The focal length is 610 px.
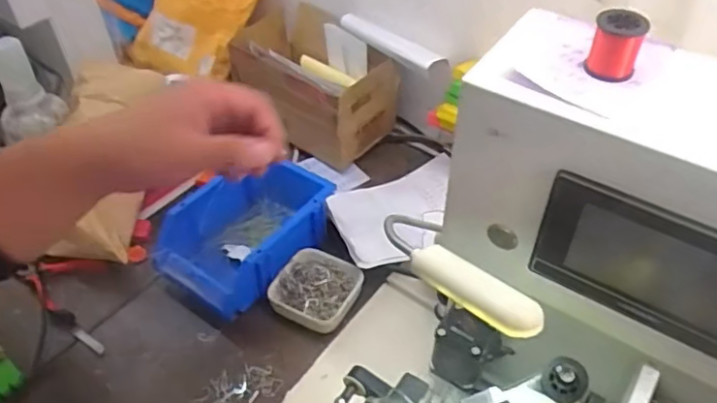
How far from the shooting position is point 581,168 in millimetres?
342

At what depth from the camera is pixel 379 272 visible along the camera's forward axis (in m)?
0.66

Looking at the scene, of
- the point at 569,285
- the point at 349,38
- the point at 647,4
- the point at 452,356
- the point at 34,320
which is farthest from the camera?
the point at 349,38

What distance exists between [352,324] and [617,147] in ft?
1.25

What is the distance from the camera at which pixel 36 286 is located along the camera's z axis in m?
0.65

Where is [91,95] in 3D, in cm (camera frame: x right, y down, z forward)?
(-29.3, -11.6, 66.4)

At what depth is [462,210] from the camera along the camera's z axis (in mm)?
413

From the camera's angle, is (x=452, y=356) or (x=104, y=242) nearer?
(x=452, y=356)

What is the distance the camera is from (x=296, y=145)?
821mm

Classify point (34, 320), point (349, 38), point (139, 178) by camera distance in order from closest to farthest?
point (139, 178)
point (34, 320)
point (349, 38)

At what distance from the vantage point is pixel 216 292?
0.61m

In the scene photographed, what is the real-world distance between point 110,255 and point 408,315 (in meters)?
0.32

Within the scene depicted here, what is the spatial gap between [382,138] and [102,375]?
458 millimetres

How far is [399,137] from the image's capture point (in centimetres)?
84.8

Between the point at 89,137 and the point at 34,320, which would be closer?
the point at 89,137

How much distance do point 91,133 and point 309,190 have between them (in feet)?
1.04

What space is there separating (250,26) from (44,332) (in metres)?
0.45

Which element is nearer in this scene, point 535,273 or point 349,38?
point 535,273

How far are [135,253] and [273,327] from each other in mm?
194

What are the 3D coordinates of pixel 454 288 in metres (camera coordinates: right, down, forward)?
(0.054, 0.048, 0.338)

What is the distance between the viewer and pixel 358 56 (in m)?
0.81

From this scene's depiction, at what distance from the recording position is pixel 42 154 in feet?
1.36

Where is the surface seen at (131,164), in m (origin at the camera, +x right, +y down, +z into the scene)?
(-0.156, -0.026, 0.416)
